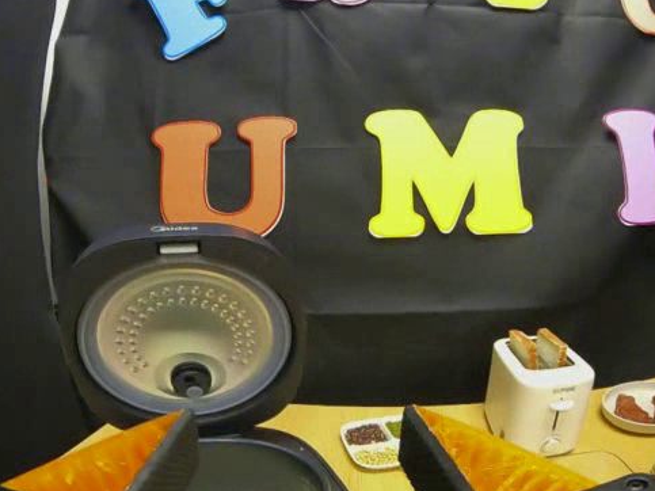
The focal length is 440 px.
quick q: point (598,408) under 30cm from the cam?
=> Nope
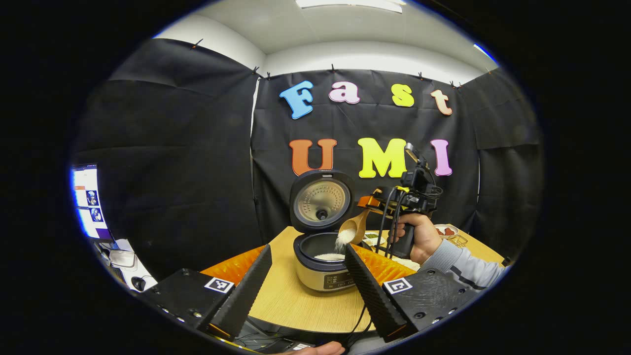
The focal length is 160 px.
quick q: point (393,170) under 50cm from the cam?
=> Nope
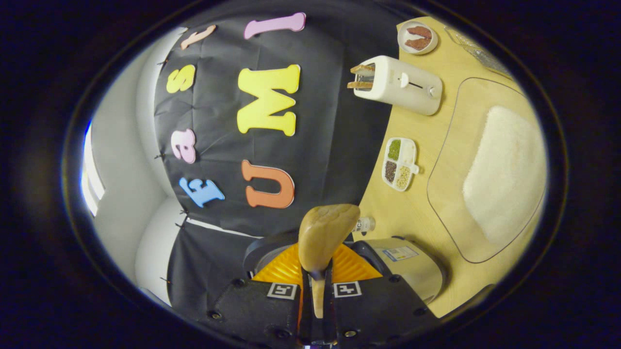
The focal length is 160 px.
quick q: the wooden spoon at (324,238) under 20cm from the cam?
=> Yep
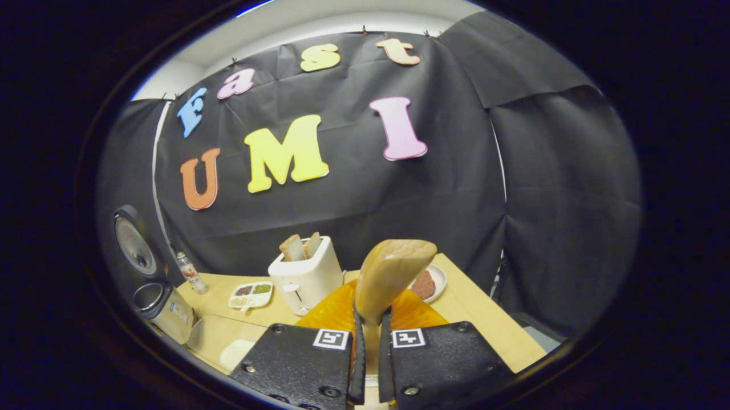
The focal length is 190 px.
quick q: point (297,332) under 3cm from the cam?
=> Nope
